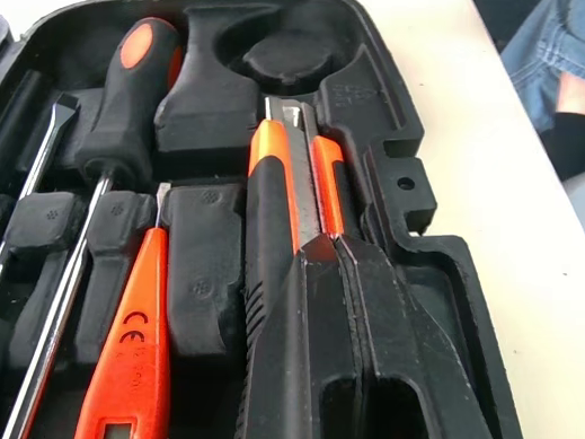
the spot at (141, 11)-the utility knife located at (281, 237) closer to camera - the utility knife located at (281, 237)
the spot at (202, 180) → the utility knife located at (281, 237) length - 5.1 cm
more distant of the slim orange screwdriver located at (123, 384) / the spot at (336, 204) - the spot at (336, 204)
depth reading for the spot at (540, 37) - 65.5 cm
